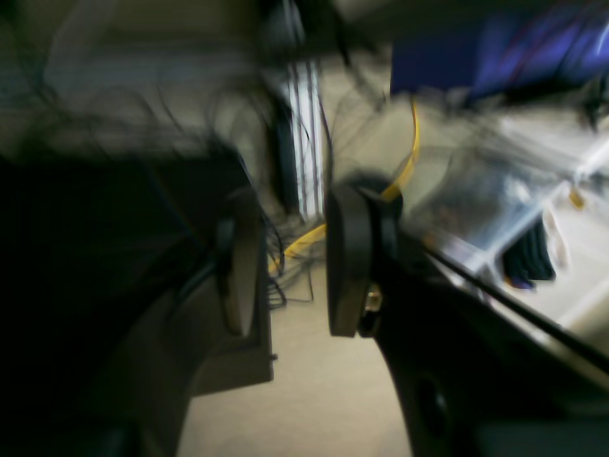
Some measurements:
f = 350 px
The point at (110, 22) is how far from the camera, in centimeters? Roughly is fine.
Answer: From the lens, the point at (110, 22) is about 35 centimeters away.
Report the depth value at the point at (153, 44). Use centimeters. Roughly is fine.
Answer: From the viewpoint of this photo, the point at (153, 44) is 37 centimeters away.
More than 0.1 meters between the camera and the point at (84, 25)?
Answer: yep
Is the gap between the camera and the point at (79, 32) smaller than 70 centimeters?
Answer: yep
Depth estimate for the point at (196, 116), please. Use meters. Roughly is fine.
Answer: The distance from the camera to the point at (196, 116) is 0.41 meters.
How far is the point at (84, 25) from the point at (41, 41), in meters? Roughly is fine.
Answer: The direct distance between the point at (84, 25) and the point at (41, 41) works out to 0.05 meters.
